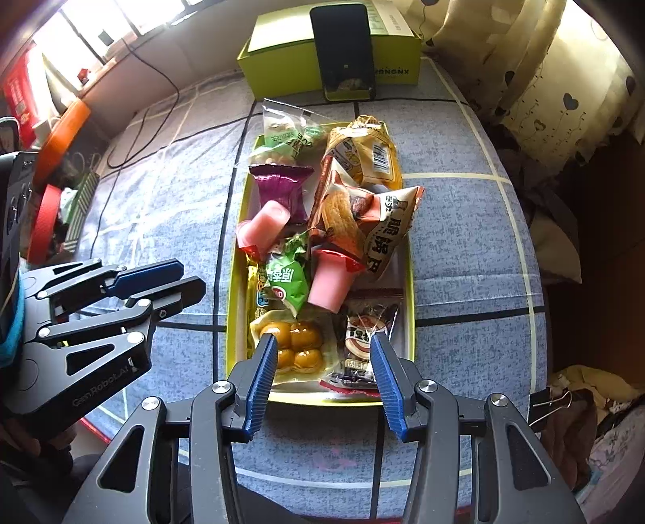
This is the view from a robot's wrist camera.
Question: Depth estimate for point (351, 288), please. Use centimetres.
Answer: 21.5 centimetres

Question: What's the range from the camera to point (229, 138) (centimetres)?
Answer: 31.7 centimetres

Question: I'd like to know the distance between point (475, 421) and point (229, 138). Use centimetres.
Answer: 40.8 centimetres

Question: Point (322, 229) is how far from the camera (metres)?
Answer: 0.195 metres

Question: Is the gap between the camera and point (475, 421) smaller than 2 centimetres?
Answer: no

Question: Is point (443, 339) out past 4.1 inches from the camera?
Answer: yes

